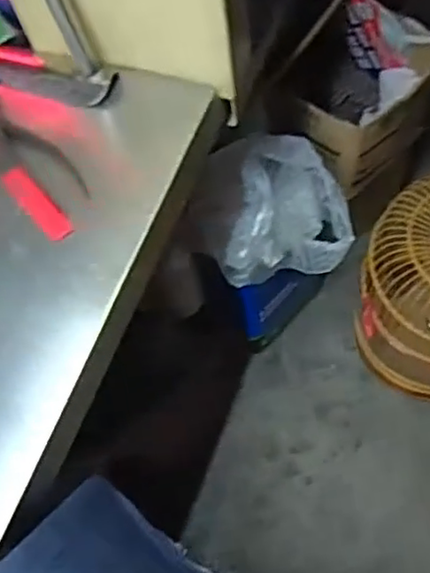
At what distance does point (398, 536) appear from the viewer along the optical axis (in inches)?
43.55

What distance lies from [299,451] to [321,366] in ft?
0.598

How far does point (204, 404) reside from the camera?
125.5 cm

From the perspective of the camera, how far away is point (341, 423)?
48.13 inches

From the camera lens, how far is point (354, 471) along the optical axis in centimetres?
117.9

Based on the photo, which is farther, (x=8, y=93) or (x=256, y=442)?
(x=256, y=442)

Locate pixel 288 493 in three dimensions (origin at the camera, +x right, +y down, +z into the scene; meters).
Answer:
(0.146, 0.409, 1.193)

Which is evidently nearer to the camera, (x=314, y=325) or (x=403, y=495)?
(x=403, y=495)

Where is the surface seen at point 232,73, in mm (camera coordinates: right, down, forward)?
(20, -214, 683)

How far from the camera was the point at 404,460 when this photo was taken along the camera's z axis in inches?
45.48

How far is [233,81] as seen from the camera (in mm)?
693

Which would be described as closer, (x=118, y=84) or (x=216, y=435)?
(x=118, y=84)

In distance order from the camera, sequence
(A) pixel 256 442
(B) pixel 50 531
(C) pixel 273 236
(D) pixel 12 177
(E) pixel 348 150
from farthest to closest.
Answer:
(A) pixel 256 442, (E) pixel 348 150, (C) pixel 273 236, (D) pixel 12 177, (B) pixel 50 531

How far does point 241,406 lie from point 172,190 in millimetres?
725

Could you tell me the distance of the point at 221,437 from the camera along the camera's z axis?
1250mm

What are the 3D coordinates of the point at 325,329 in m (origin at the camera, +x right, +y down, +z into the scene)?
(0.232, 0.090, 1.304)

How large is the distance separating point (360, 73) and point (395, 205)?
30.8 centimetres

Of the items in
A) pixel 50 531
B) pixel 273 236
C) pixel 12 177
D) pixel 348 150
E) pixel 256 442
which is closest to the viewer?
pixel 50 531

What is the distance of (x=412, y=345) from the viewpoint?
1.103 m

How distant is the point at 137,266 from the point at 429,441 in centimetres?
78.5

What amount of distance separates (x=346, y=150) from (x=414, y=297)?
278 millimetres

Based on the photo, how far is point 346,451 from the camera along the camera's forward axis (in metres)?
1.198

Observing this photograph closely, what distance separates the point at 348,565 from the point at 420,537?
0.146m
